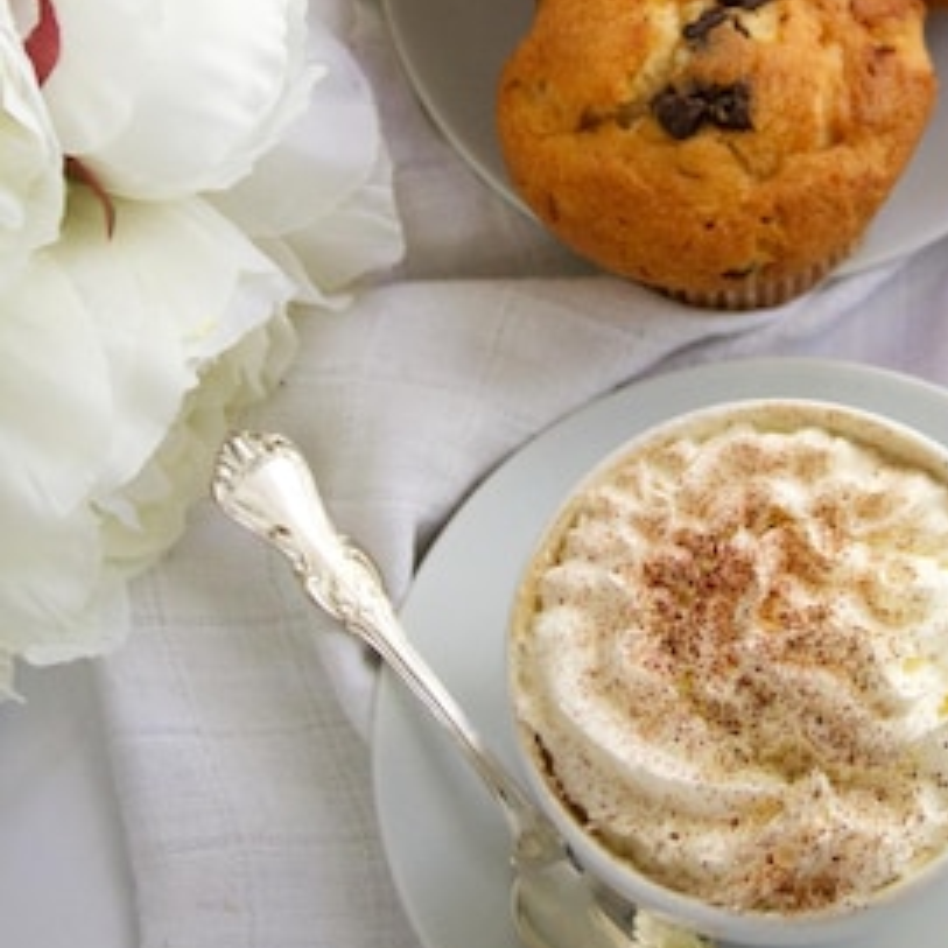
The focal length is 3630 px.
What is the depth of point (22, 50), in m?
0.522
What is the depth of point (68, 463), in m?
0.545
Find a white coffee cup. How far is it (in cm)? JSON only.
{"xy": [795, 666], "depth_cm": 59.9}
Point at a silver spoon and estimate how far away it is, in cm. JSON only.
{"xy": [543, 869], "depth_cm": 62.3}
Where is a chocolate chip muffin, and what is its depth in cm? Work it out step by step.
Location: (715, 99)
Edge pixels: (512, 176), (921, 19)
Size in the image = √((921 − 512)² + (176 − 19)²) = 438 px
Physical size ≈ 7.9 cm
Distance from the camera = focal length × physical size / size in the image = 3630 × 7.9 / 438 = 65.5 cm
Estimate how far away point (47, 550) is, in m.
0.568
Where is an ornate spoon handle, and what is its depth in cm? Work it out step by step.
Location: (344, 585)
Edge pixels: (229, 439), (554, 844)
Size in the image = √((554 − 229)² + (844 − 439)²) = 519 px
Physical size ≈ 9.1 cm
Distance from the camera = focal length × physical size / size in the image = 3630 × 9.1 / 519 = 63.6 cm
